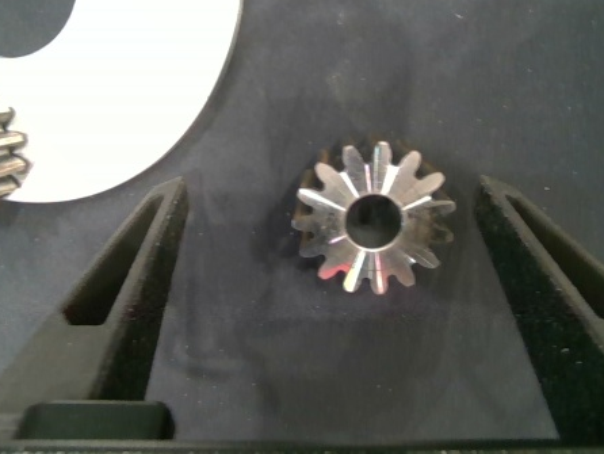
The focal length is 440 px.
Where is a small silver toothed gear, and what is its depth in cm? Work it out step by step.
Location: (373, 225)
Endpoints: (367, 279), (380, 142)
Apparent size = √((380 - 367)² + (279 - 142)²) = 138 px
True size ≈ 3.5 cm
Distance from the camera = focal length × true size / apparent size = 440 × 3.5 / 138 = 11.2 cm
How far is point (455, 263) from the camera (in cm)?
14.3
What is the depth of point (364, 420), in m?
0.165
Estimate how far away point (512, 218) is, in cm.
10.2
